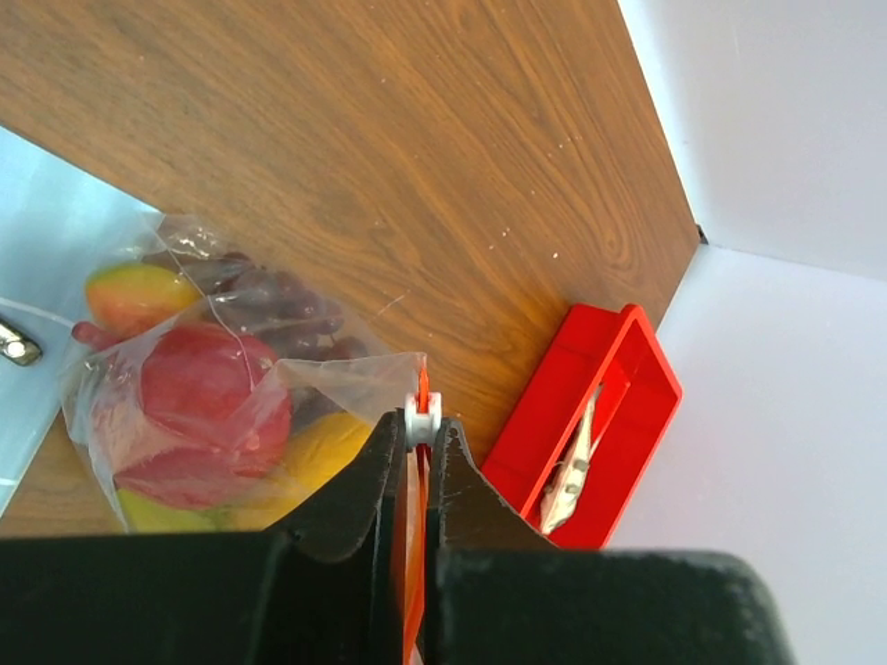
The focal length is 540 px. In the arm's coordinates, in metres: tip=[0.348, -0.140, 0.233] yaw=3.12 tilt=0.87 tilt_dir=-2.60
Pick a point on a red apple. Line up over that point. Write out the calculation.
Red apple: pixel (194, 395)
Spot straight below the gripper: (142, 263)
Offset right in the picture ≈ -0.026 m (measured in the arm's xy plane; from this camera angle, the point appears right of the landing spot)
Offset up in the picture ≈ -0.021 m
Picture right, in the arm's axes = (cos(yaw), sin(yaw)) = (cos(3.12), sin(3.12)) = (-1.000, 0.022)
Picture up, in the arm's axes = (-sin(yaw), cos(yaw)) = (-0.022, -1.000)
Move = offset right × picture right + offset up × picture up = -0.026 × (-1.000, 0.022) + (-0.021) × (-0.022, -1.000) = (0.026, 0.020) m
Goal = tip + move = (0.348, -0.140) + (0.026, 0.020) = (0.374, -0.120) m
Distance to move = √(0.026² + 0.020²) = 0.033 m
Lined up already (within 0.02 m)? 0.033 ≥ 0.02, so no
